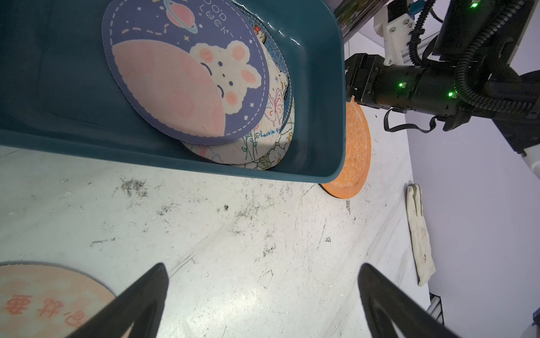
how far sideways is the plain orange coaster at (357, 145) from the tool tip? Right: 19.4 centimeters.
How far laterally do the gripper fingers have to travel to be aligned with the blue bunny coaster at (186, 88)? Left: 8.4 centimeters.
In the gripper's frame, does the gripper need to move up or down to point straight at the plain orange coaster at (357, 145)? Down.
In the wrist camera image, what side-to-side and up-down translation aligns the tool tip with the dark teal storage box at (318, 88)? Right: 8.5 centimeters / up: 5.5 centimeters.
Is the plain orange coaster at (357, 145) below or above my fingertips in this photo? Above.
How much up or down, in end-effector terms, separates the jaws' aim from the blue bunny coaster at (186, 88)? Up: 6.7 centimeters.
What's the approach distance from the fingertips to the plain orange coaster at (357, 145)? 31.9 centimeters.
